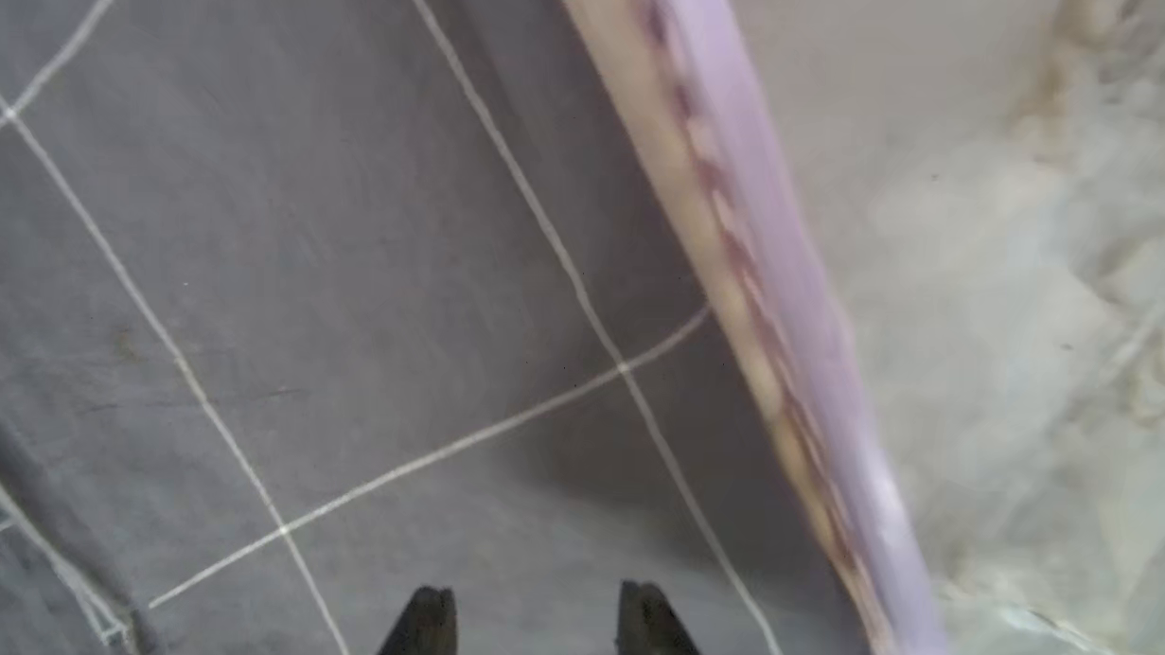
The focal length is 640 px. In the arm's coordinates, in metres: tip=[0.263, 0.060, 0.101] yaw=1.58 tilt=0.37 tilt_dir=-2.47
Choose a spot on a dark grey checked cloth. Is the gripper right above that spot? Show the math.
Dark grey checked cloth: pixel (139, 138)
Spot straight below the gripper: (618, 390)
Gap right in the picture ≈ -0.075 m
Gap up in the picture ≈ 0.066 m
Picture right, in the arm's axes = (cos(yaw), sin(yaw)) = (cos(1.58), sin(1.58)) = (-0.009, 1.000)
Picture up, in the arm's axes = (-sin(yaw), cos(yaw)) = (-1.000, -0.009)
Move = gap right × picture right + gap up × picture up = -0.075 × (-0.009, 1.000) + 0.066 × (-1.000, -0.009) = (-0.065, -0.076) m
New position = tip + move = (0.263, 0.060) + (-0.065, -0.076) = (0.198, -0.016) m
Distance to move = √((-0.065)² + (-0.076)²) = 0.100 m
Lined up (within 0.02 m)? 0.100 ≥ 0.02, so no
